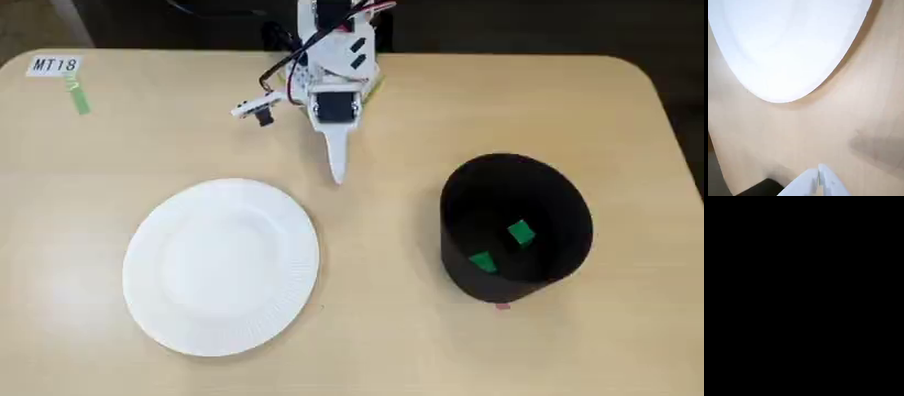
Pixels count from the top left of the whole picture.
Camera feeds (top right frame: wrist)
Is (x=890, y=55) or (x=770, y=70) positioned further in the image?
(x=770, y=70)

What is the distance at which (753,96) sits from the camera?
0.547 feet

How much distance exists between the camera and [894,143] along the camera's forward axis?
99mm

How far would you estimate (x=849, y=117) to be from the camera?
109 mm

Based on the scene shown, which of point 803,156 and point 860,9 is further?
point 803,156

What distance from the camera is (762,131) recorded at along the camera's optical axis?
0.179 metres

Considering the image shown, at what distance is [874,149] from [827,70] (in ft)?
0.214

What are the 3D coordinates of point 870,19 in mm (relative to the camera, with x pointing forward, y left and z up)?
(87, -35, 43)

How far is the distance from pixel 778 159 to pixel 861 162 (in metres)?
0.106

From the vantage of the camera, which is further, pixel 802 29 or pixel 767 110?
pixel 767 110

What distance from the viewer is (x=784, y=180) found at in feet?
0.608

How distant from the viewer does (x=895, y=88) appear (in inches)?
3.55

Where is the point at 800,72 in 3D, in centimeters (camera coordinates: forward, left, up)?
(11.2, 0.4, 2.0)

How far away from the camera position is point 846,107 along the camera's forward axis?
10.9cm

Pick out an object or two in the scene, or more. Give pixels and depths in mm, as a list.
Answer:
- plate (786,45): 116 mm

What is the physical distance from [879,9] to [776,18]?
0.235 feet

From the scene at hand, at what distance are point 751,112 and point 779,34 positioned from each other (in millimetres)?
107

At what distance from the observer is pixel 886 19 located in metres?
0.083
